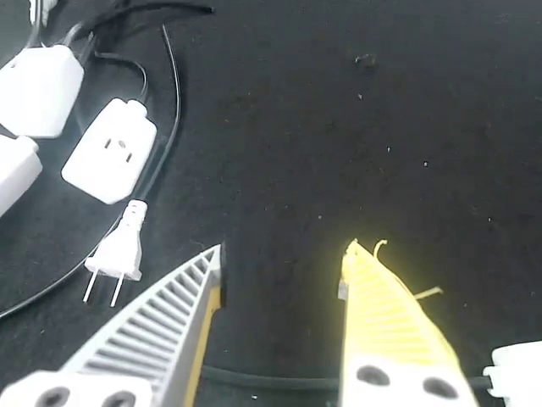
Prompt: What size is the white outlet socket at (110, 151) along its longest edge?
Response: 6 cm

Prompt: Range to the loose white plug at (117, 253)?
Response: 18 cm

